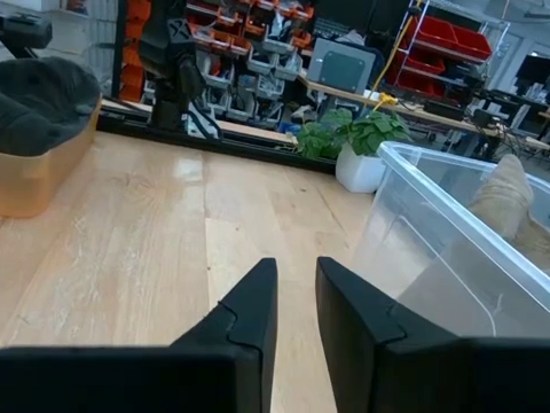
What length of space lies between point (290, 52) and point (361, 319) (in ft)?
7.056

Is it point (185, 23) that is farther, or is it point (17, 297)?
point (185, 23)

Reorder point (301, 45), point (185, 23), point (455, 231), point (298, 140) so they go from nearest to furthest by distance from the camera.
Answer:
point (455, 231) → point (185, 23) → point (298, 140) → point (301, 45)

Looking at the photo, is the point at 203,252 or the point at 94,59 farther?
the point at 94,59

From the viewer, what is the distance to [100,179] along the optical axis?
438mm

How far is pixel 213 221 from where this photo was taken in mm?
428

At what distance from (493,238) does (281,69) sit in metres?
1.992

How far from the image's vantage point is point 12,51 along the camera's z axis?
37.1 cm

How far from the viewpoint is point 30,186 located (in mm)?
325

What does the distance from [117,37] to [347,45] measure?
1416 millimetres

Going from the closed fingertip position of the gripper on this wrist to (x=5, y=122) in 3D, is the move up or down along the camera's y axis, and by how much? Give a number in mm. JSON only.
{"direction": "up", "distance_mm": 100}

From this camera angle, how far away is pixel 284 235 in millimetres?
446

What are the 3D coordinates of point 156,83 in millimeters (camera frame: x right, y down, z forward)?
(-183, -189, 560)

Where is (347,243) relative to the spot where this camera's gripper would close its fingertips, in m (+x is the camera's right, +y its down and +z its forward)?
(0.087, 0.028, 0.363)

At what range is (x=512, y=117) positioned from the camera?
4.104 meters

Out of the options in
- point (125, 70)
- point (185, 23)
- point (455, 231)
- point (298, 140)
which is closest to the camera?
point (455, 231)

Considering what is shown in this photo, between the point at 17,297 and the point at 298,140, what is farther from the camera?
the point at 298,140

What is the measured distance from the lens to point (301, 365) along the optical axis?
28.5 cm

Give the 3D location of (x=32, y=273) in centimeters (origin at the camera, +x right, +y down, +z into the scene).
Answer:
(-19.4, 5.4, 28.3)

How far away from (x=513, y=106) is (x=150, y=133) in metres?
4.513

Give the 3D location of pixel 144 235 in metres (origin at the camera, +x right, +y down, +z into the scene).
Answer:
(-0.132, 0.030, 0.368)

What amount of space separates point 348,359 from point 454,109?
9.360ft

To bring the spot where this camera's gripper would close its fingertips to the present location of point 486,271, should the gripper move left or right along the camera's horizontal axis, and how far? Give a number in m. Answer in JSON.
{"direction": "right", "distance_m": 0.117}

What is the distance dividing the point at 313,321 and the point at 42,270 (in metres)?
0.232

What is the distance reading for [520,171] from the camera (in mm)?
338

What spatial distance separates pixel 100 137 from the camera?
0.543 meters

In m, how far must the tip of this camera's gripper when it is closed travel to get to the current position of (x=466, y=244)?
0.169
